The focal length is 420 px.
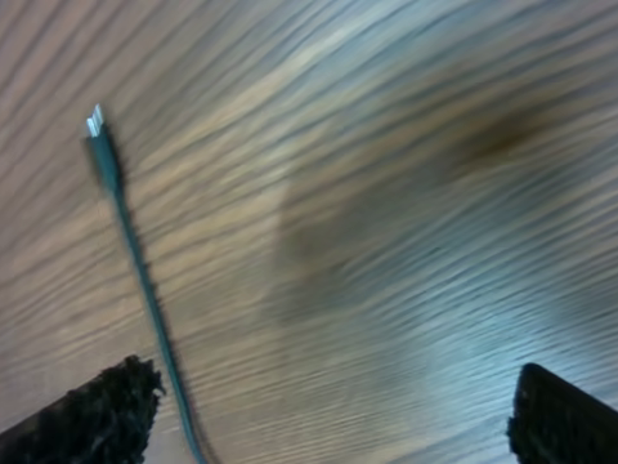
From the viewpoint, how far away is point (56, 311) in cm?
21.7

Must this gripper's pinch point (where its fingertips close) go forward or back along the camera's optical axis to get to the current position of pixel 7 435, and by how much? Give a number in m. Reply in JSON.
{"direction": "back", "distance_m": 0.031}

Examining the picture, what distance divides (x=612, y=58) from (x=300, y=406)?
0.181 meters

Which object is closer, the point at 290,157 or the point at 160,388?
the point at 290,157

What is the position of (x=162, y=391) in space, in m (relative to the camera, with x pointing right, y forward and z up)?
(-0.073, 0.217, -0.081)

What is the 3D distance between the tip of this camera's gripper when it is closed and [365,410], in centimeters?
10.5

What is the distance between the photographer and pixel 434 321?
0.162 metres

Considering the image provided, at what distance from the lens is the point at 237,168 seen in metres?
0.162

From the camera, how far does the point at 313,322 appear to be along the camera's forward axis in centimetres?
17.8

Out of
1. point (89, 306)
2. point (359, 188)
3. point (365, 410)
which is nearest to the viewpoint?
point (359, 188)

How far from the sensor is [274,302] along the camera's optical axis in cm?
18.0

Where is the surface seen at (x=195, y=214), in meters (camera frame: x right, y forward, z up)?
(-0.046, 0.175, 0.007)

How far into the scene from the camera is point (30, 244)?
0.674ft

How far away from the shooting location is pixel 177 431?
225 mm

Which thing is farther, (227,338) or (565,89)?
(227,338)

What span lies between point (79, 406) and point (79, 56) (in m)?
0.142

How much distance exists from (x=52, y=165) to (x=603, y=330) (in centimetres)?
23.1

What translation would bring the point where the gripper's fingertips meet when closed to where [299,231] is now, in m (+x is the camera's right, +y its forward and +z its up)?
(-0.010, 0.070, 0.035)

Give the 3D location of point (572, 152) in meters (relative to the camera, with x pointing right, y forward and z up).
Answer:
(0.085, 0.128, 0.026)

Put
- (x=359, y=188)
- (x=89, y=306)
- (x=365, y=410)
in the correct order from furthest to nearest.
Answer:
(x=89, y=306), (x=365, y=410), (x=359, y=188)

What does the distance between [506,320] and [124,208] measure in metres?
0.162

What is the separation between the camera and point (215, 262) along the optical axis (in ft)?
0.592

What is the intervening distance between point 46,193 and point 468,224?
0.179 metres

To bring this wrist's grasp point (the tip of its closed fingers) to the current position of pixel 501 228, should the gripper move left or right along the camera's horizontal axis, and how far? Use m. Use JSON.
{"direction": "right", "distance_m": 0.061}

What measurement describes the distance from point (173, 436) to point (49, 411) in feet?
0.582

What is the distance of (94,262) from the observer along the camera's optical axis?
0.199 metres

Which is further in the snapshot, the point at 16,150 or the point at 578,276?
the point at 16,150
